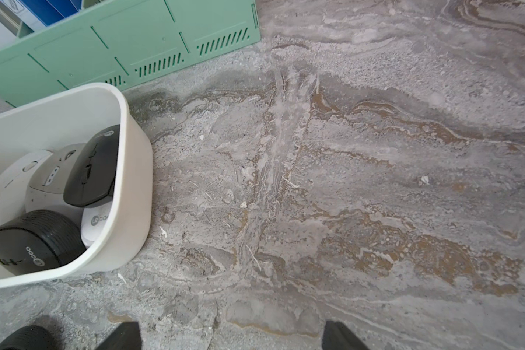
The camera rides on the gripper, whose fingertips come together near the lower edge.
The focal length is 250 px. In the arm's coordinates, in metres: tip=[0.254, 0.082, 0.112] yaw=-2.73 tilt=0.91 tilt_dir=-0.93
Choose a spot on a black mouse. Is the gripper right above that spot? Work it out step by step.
Black mouse: pixel (89, 189)
Where the gripper would land: (273, 322)
Gap right in the picture ≈ -0.143 m
Gap up in the picture ≈ 0.095 m
Picture right, in the arm's axes = (cos(yaw), sin(yaw)) = (cos(-2.73), sin(-2.73)) = (-0.916, -0.400)
Picture up, in the arm's axes = (-sin(yaw), cos(yaw)) = (0.400, -0.916)
Move = gap right · picture right + gap up · picture up = -0.143 · (-0.916, -0.400) + 0.095 · (0.400, -0.916) = (0.169, -0.030) m
Goal = tip + move = (0.254, 0.082) + (0.169, -0.030) = (0.423, 0.052) m
Distance to move = √(0.169² + (-0.030)²) = 0.172 m
Lined up (within 0.02 m)? 0.172 ≥ 0.02, so no
